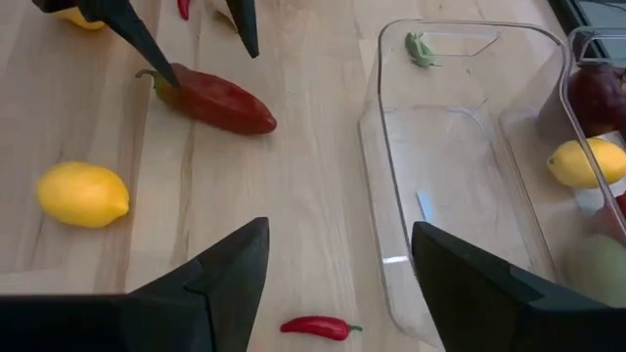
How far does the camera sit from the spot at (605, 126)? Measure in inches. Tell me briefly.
It's roughly 11.9 inches from the lens.
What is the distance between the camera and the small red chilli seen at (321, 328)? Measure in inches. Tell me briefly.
9.8 inches, roughly.
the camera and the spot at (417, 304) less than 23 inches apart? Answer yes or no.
yes
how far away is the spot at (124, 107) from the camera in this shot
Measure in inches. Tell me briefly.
Approximately 12.5 inches.
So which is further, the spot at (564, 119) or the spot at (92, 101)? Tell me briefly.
The spot at (92, 101) is more distant.
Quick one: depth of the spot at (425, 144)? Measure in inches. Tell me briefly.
The depth is 13.4 inches.
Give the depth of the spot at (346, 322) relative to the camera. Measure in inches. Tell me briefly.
Around 10.3 inches.
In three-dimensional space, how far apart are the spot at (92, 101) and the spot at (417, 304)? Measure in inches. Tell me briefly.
Straight line: 14.4 inches.
